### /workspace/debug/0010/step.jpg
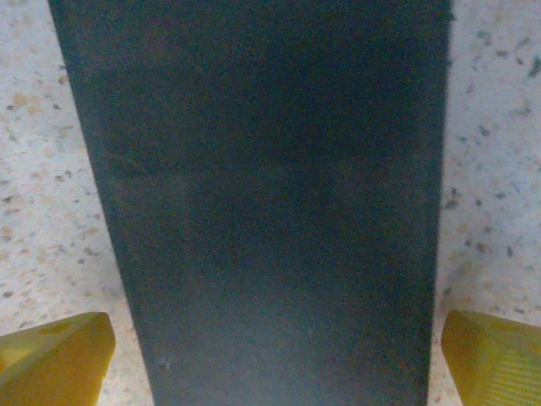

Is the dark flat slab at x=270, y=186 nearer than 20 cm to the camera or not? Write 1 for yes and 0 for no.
1
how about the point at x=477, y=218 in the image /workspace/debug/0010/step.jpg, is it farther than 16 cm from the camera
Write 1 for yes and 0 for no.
0
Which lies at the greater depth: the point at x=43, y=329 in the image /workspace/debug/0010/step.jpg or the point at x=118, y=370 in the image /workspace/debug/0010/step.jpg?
the point at x=118, y=370 in the image /workspace/debug/0010/step.jpg
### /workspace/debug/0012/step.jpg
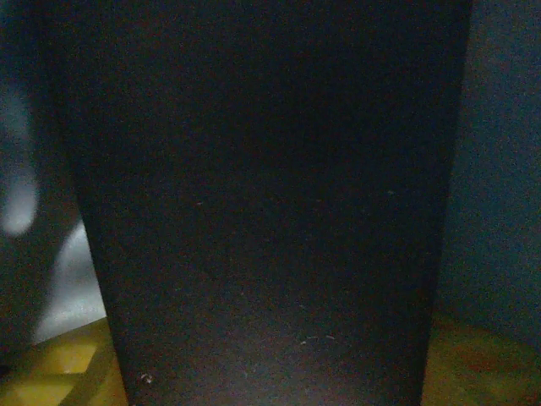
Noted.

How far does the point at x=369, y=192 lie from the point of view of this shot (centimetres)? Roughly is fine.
6 cm
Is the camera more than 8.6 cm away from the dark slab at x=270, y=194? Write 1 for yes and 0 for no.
0
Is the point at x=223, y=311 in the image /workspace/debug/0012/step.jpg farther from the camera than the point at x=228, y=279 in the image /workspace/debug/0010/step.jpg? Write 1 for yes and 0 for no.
0
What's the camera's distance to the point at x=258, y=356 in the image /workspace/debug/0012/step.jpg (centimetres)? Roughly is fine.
7 cm
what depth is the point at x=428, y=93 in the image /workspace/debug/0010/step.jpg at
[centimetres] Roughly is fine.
8 cm
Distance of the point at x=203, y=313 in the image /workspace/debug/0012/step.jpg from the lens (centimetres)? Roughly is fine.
7 cm
